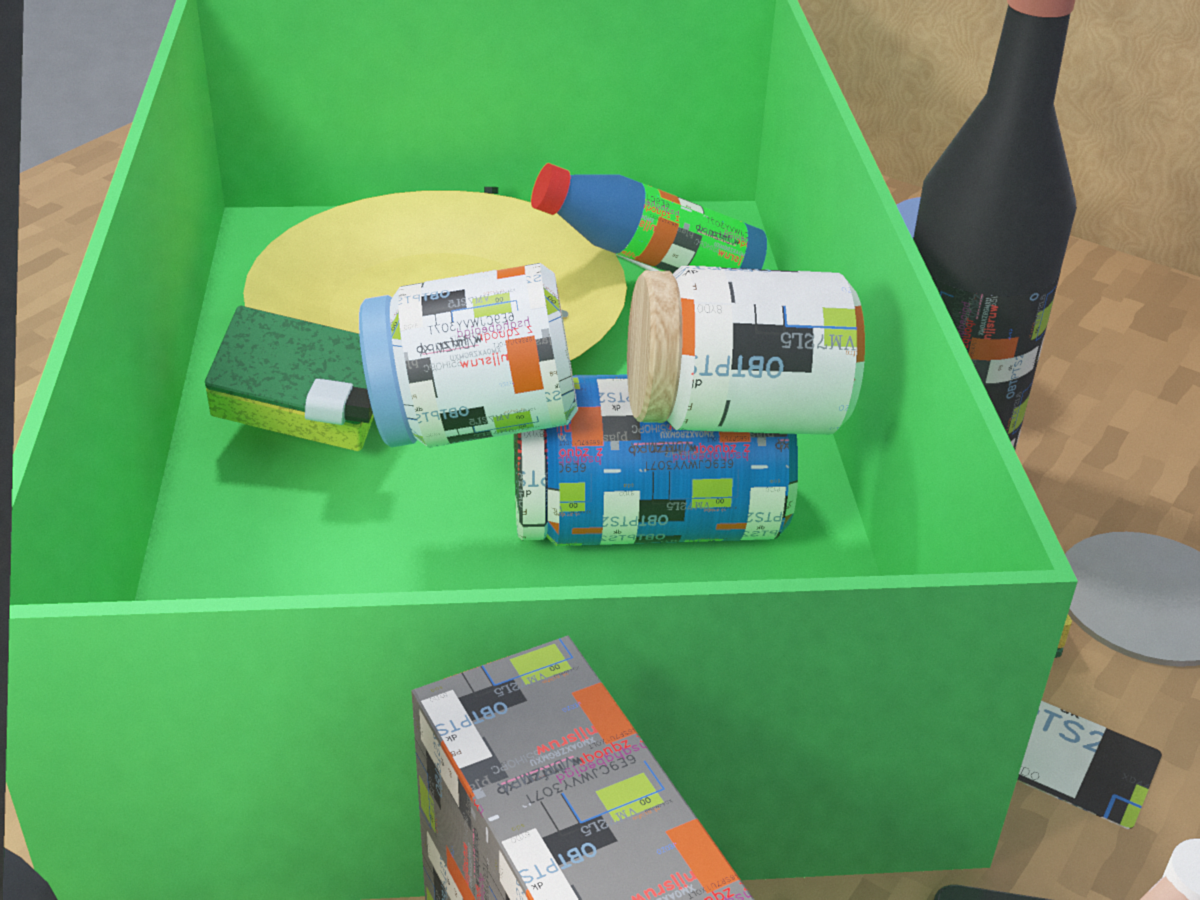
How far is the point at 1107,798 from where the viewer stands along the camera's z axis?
69.2 cm

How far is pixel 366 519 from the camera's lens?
826mm

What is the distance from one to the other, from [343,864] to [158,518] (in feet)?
0.900

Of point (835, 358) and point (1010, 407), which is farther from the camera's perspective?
point (1010, 407)

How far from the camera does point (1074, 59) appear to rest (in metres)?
1.037

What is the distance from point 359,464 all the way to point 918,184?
1.716 ft

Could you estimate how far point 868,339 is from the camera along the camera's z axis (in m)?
0.815

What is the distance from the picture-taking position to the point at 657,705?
57.9 centimetres

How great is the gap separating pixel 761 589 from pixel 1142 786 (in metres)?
0.265

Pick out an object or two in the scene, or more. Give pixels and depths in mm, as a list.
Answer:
- jar [648,477]: 760 mm

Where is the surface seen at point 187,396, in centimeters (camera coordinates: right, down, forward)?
(-24.8, -3.2, 91.0)

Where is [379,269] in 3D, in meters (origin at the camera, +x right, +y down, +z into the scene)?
(-0.148, -0.121, 1.017)

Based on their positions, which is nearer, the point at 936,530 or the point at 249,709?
the point at 249,709

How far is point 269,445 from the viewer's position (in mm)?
875

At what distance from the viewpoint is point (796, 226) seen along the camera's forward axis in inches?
38.78

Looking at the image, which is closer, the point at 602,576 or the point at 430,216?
the point at 602,576

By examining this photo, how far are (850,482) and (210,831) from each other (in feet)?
1.365

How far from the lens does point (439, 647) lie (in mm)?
550
